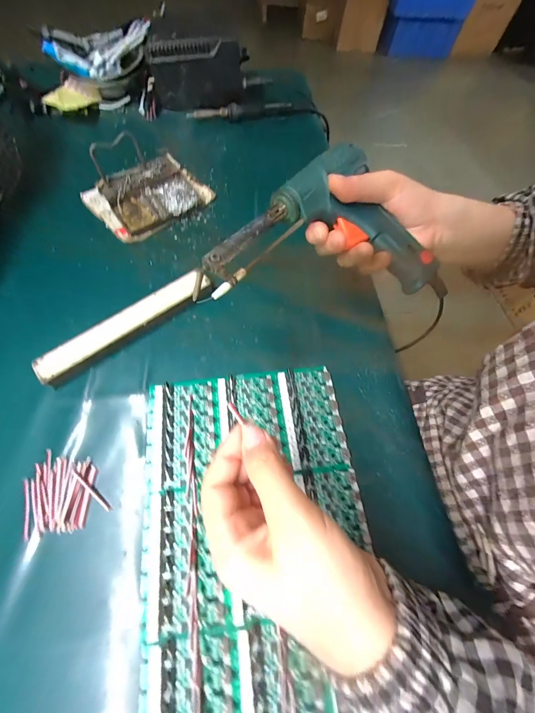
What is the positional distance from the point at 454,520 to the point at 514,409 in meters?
0.14

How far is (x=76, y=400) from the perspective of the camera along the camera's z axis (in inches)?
11.49

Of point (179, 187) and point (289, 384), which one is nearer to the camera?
point (289, 384)

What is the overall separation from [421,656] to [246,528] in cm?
8.8

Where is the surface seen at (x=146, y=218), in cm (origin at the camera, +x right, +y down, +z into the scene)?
(-16.2, -18.6, 39.0)

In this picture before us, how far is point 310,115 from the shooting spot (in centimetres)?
51.2

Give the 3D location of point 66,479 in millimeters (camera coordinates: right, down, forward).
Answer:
(-178, 109, 257)

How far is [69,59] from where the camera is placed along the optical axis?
43.8cm

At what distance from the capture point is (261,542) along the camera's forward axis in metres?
0.15

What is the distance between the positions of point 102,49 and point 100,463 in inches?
25.07

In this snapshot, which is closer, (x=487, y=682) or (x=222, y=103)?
(x=487, y=682)

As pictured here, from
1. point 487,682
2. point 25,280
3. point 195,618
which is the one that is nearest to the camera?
point 487,682

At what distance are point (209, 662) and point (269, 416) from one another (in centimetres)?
18.7

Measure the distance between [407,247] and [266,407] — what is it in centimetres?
19.6

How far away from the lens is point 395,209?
25.0 cm

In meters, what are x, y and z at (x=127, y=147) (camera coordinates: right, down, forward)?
(-0.203, -0.304, 0.422)

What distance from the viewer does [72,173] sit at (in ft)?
1.49

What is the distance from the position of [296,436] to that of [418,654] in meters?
0.17

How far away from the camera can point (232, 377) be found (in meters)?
0.31

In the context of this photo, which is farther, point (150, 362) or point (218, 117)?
point (218, 117)

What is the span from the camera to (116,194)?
38.9cm

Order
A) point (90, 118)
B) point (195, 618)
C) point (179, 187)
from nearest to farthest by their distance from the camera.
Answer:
1. point (195, 618)
2. point (179, 187)
3. point (90, 118)

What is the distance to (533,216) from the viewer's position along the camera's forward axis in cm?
27.8
